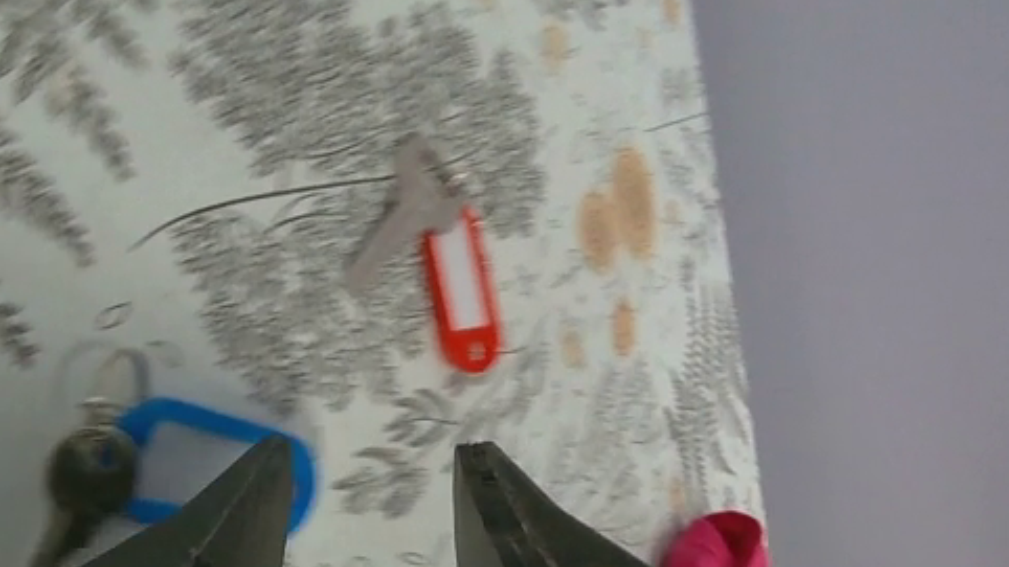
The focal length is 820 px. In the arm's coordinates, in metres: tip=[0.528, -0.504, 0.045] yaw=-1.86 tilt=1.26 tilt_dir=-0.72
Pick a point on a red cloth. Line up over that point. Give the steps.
Red cloth: pixel (714, 557)
Where the gripper would land: (269, 463)
Gap right in the image ≈ 0.224 m
Gap up in the image ≈ -0.030 m
Image right, in the arm's axes = (cos(yaw), sin(yaw)) = (cos(-1.86), sin(-1.86)) = (-0.285, -0.958)
Image up, in the arm's axes = (-sin(yaw), cos(yaw)) = (0.958, -0.285)
Move = gap right × image right + gap up × image up = 0.224 × (-0.285, -0.958) + (-0.030) × (0.958, -0.285) = (-0.093, -0.206) m
Goal = tip + move = (0.528, -0.504) + (-0.093, -0.206) = (0.435, -0.710) m
Length of the move = √((-0.093)² + (-0.206)²) = 0.226 m
Lined up to begin with (within 0.02 m)? 0.226 ≥ 0.02, so no
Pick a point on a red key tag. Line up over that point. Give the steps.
Red key tag: pixel (455, 254)
Where the gripper would land: (269, 463)
Gap right in the image ≈ 0.059 m
Gap up in the image ≈ 0.057 m
Image right, in the arm's axes = (cos(yaw), sin(yaw)) = (cos(-1.86), sin(-1.86)) = (-0.285, -0.958)
Image up, in the arm's axes = (-sin(yaw), cos(yaw)) = (0.958, -0.285)
Move = gap right × image right + gap up × image up = 0.059 × (-0.285, -0.958) + 0.057 × (0.958, -0.285) = (0.038, -0.073) m
Goal = tip + move = (0.528, -0.504) + (0.038, -0.073) = (0.566, -0.577) m
Length of the move = √(0.038² + (-0.073)²) = 0.082 m
Lined up to begin with (within 0.02 m)? 0.082 ≥ 0.02, so no
